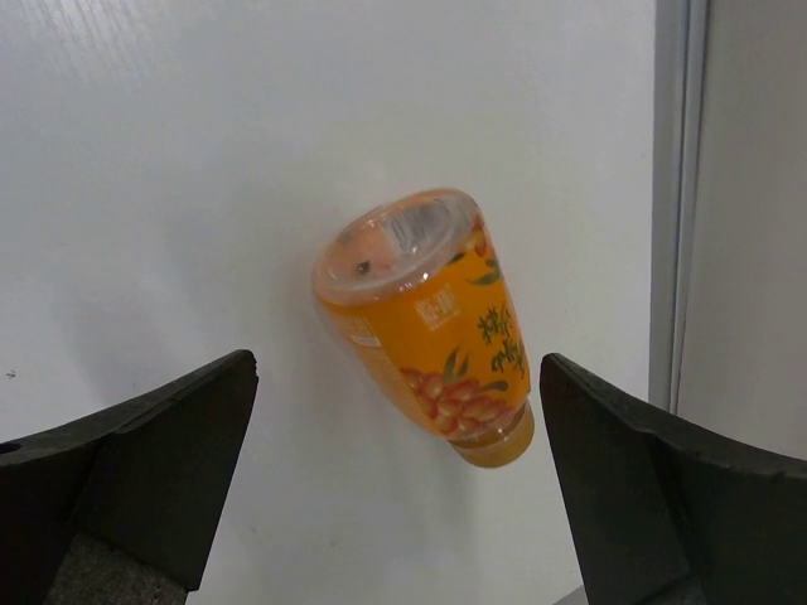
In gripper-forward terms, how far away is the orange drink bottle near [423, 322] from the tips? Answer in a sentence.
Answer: The along-axis distance from the fingertips to the orange drink bottle near [423, 322] works out to 0.4 in.
